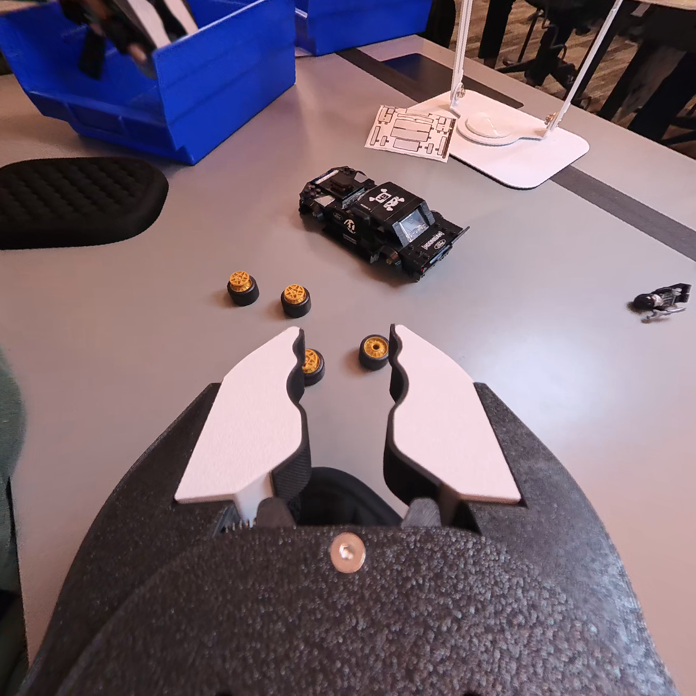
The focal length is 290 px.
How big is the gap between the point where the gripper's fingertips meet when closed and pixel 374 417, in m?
0.083

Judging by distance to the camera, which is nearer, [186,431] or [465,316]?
[186,431]

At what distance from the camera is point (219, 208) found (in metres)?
0.313

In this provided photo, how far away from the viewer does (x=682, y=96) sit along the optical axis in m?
1.296

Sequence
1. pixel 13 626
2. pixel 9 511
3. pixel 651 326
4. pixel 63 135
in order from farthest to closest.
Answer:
pixel 63 135
pixel 651 326
pixel 9 511
pixel 13 626

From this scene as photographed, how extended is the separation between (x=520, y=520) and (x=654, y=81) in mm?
2397

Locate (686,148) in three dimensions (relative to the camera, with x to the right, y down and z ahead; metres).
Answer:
(1.966, -1.157, 1.697)

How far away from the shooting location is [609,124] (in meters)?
0.418

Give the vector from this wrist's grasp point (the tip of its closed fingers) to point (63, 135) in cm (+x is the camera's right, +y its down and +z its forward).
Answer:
(-37.1, -27.0, 23.8)

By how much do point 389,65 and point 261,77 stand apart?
0.859ft

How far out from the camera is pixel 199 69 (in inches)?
12.04

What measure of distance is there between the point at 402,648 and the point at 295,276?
0.841 feet

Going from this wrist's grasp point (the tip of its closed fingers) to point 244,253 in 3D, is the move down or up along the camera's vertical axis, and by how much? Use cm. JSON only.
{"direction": "up", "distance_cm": 8.2}

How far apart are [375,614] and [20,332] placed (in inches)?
12.96

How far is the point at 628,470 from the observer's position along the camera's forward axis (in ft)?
0.616

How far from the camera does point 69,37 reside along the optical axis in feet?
1.152

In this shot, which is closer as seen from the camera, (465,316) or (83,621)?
(83,621)

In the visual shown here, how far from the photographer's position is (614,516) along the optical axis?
0.175 metres

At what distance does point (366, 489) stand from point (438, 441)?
4.52 inches

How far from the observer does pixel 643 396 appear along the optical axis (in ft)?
0.701

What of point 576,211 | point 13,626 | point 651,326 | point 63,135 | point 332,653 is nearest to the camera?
point 332,653

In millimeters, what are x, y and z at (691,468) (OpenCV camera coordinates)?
(223, 78, 189)

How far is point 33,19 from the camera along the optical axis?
0.322m

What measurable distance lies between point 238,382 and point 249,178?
33.4 cm

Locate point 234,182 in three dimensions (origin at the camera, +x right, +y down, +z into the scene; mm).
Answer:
(-130, -190, 336)

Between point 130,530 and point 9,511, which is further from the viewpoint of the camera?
point 9,511

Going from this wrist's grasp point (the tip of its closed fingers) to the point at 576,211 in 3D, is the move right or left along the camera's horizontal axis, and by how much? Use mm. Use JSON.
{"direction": "right", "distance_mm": 250}
